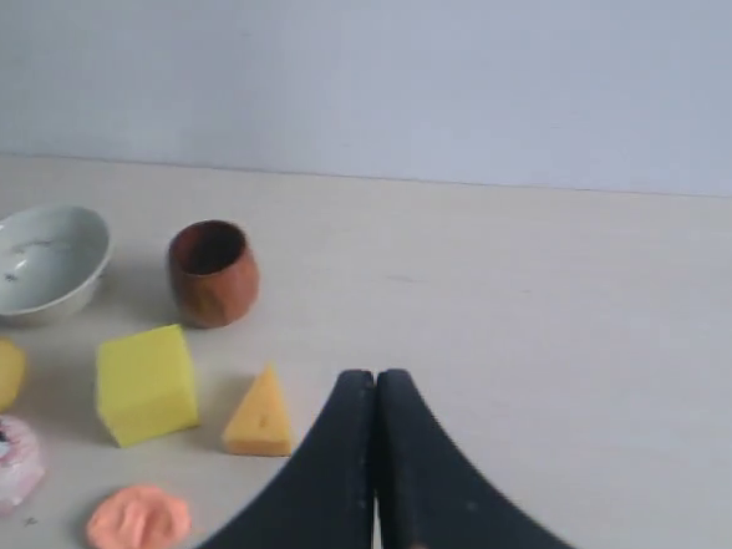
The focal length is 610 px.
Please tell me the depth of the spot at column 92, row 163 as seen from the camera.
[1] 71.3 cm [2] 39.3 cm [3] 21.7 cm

1

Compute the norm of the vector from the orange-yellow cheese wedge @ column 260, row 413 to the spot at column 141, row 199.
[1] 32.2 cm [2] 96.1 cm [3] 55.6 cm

1

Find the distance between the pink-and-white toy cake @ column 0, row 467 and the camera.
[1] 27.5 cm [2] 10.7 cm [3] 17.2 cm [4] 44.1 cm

4

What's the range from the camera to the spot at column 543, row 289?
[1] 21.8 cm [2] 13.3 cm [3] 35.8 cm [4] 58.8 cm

4

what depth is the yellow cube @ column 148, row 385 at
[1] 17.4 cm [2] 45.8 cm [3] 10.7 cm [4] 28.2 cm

2

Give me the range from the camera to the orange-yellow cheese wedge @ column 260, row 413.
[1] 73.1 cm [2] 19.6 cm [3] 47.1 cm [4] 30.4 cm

3

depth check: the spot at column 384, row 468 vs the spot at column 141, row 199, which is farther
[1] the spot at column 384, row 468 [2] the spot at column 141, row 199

2

